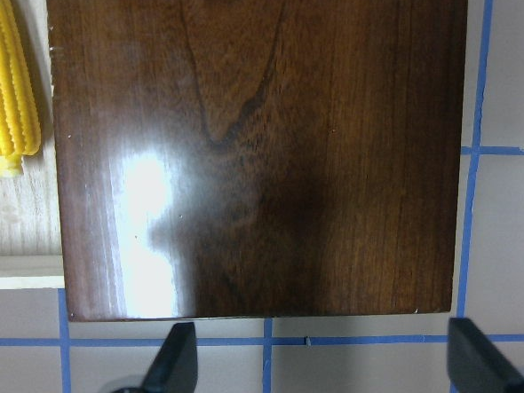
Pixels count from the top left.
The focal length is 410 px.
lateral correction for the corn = left
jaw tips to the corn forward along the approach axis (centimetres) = 24
